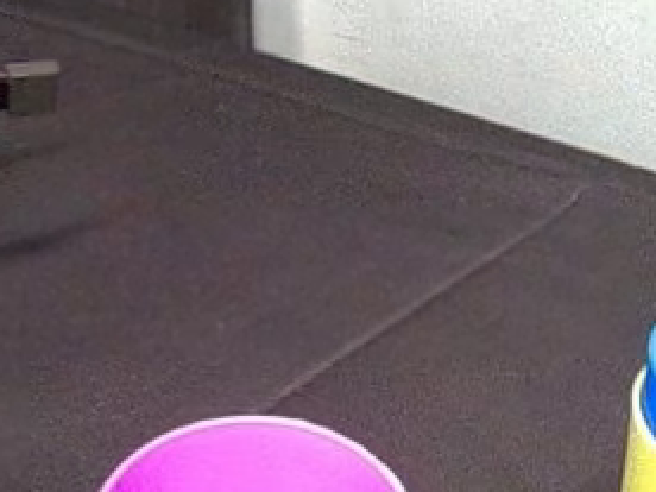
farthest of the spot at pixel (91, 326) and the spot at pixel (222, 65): the spot at pixel (222, 65)
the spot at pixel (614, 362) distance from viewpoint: 34.6 centimeters
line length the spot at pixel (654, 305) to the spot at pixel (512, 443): 10.6 centimeters
